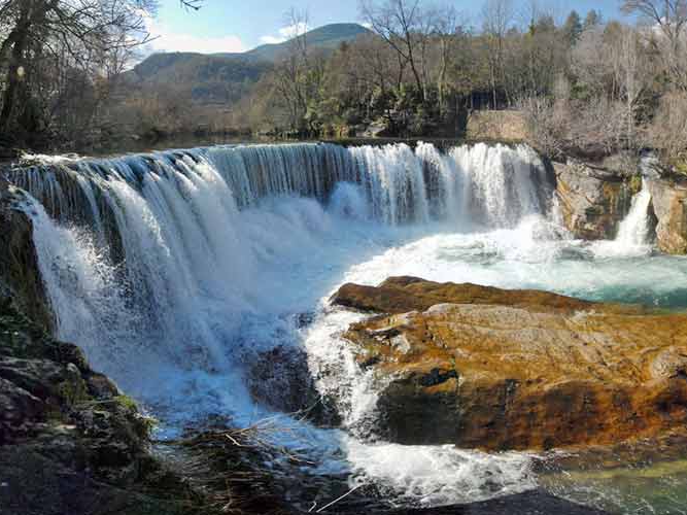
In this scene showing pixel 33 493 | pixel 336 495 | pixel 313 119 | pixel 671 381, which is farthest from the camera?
pixel 313 119

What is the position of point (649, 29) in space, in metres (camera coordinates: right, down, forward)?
(13.52, -10.08, 24.67)

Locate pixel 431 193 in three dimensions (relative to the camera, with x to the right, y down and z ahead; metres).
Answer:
(2.53, -1.86, 16.06)

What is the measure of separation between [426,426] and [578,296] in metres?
5.44

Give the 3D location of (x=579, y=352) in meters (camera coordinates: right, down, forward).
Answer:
(2.58, 1.04, 6.10)

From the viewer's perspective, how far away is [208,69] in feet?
255

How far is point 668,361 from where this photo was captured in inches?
231

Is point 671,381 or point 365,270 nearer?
point 671,381

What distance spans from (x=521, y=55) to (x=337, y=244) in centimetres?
2088

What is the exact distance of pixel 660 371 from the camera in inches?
228

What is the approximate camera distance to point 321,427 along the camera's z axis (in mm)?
5967

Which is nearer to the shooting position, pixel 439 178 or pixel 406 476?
pixel 406 476

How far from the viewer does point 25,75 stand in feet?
34.5

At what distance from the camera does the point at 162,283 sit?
8.23 metres

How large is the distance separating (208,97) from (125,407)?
66943mm

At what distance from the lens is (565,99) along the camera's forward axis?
710 inches

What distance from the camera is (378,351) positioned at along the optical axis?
6.34 metres

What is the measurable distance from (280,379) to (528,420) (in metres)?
2.83

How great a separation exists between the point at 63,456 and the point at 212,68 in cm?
8217

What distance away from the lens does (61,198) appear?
25.0 ft

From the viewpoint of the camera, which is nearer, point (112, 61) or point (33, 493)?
point (33, 493)

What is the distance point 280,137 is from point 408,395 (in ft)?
95.1

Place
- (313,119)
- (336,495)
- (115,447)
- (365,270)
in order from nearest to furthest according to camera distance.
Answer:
(115,447), (336,495), (365,270), (313,119)
